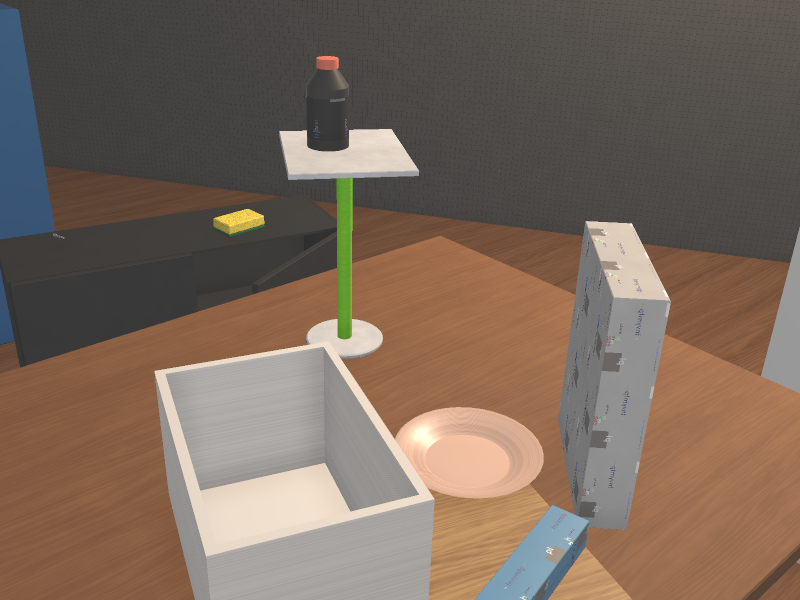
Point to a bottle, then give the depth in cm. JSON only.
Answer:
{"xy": [327, 107], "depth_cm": 115.6}

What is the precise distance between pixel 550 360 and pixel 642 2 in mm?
2264

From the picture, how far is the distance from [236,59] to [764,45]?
2.13 m

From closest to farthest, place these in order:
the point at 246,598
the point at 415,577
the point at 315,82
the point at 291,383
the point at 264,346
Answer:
the point at 246,598, the point at 415,577, the point at 291,383, the point at 315,82, the point at 264,346

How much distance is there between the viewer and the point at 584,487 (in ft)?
3.06

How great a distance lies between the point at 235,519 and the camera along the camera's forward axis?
949 millimetres

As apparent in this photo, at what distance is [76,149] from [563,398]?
3.58 meters

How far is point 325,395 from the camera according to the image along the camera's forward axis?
1.00 meters

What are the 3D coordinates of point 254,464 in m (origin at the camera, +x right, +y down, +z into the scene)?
(-0.175, 0.198, 1.006)

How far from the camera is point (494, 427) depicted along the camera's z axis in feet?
3.64

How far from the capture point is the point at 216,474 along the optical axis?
0.99m

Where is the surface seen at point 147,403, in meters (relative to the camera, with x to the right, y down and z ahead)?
(-0.349, 0.143, 1.158)

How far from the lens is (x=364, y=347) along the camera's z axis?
129.9cm

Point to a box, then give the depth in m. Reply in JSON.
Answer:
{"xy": [610, 371], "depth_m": 0.866}

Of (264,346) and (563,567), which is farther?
(264,346)

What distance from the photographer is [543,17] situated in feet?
10.56

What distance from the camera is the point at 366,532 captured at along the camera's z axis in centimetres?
72.3

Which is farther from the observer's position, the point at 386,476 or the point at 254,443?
the point at 254,443

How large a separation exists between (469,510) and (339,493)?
6.10 inches
